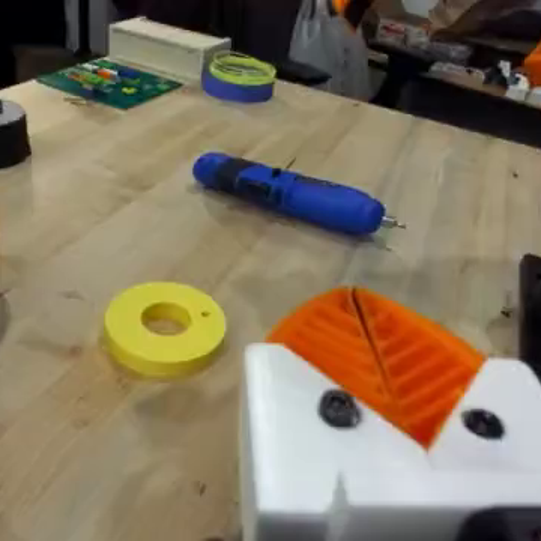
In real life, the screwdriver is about 21.3 cm long.
